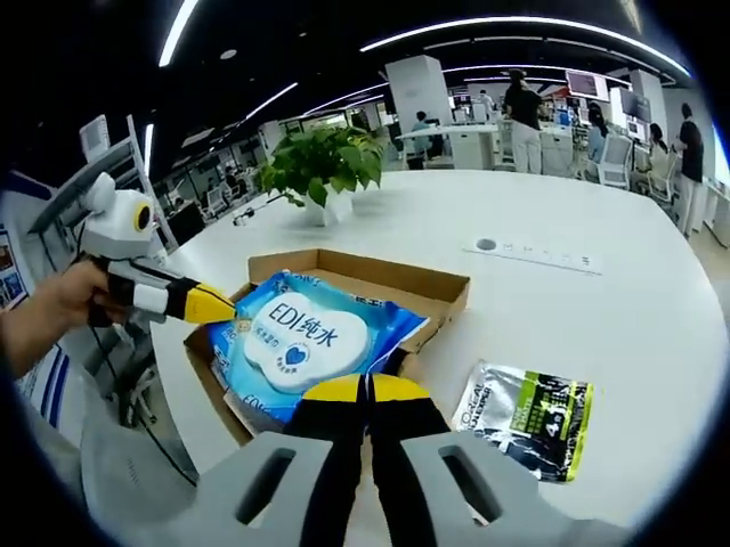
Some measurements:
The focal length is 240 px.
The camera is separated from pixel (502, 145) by 223 centimeters.
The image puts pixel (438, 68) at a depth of 398 centimeters.
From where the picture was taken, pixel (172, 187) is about 447 centimeters away.
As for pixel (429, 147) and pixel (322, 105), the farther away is pixel (322, 105).
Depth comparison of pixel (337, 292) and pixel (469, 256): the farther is pixel (469, 256).
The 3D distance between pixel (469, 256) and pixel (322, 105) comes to 668 centimeters.
